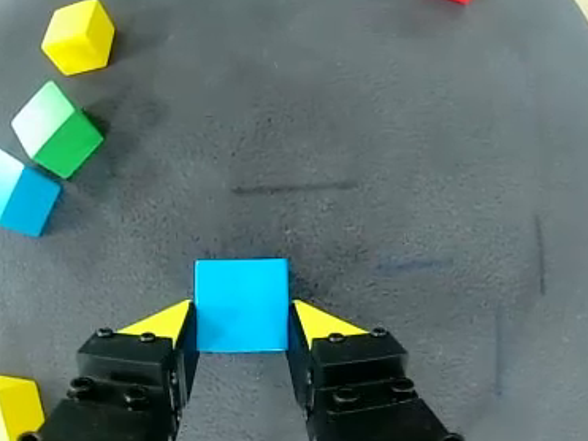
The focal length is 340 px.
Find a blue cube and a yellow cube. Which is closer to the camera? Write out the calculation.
Blue cube: at (241, 294), depth ≈ 9.8 cm
Yellow cube: at (80, 32), depth ≈ 14.4 cm
Comparison: 9.8 < 14.4
Answer: blue cube
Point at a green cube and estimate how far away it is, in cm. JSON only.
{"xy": [59, 138], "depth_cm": 13.0}
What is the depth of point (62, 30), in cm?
14.5
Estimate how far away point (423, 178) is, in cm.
13.7
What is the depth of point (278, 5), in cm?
17.5
